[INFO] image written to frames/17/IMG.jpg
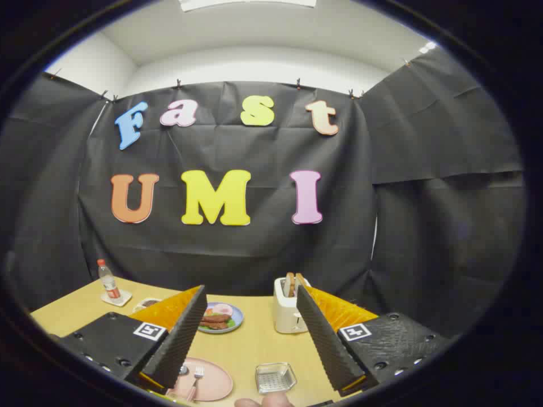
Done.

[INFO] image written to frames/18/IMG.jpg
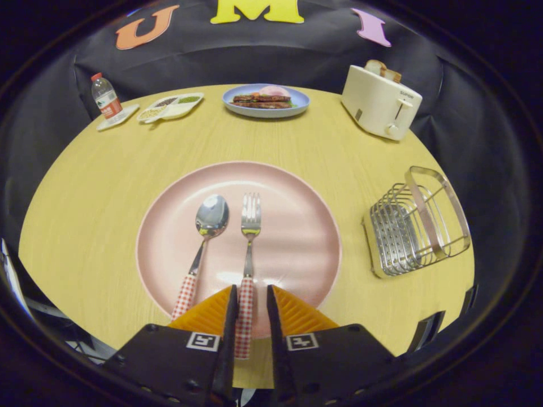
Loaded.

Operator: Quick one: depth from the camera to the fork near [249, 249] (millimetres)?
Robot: Roughly 170 mm from the viewpoint.
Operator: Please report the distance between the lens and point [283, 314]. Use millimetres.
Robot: I'd say 93 mm.
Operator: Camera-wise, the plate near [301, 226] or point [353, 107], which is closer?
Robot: The plate near [301, 226] is nearer.
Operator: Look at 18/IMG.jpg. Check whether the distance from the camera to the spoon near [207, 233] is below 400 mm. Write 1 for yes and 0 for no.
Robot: 1
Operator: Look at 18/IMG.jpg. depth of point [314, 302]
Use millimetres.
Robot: About 133 mm.
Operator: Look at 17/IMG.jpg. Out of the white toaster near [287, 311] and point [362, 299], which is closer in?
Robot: The white toaster near [287, 311] is closest.
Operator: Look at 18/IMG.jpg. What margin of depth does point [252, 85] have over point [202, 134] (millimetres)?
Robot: Just about 99 mm.
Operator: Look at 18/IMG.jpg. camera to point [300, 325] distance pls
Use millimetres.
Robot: Estimated at 79 mm.
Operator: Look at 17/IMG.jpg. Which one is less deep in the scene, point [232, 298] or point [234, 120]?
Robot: Point [232, 298] is closest.
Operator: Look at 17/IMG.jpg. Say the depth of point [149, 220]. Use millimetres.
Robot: The depth is 789 mm.
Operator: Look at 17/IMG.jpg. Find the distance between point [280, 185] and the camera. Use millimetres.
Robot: I'd estimate 929 mm.
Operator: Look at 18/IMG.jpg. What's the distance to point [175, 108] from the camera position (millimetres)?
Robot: 330 mm, roughly.
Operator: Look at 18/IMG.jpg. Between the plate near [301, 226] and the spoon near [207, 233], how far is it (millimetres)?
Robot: About 97 mm, straight-line.
